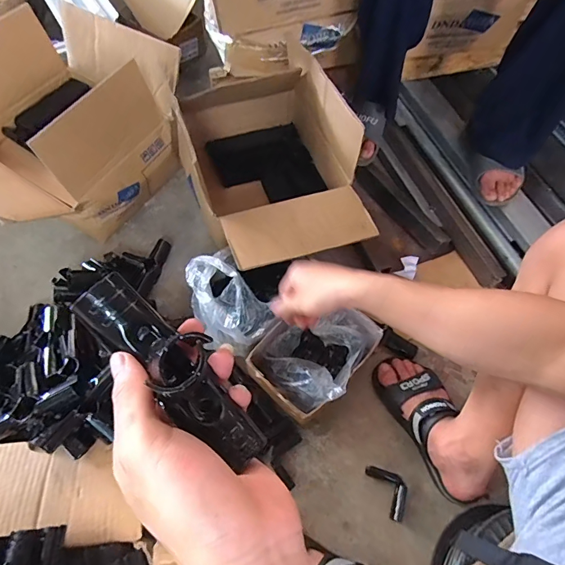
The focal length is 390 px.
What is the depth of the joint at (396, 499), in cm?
63.3
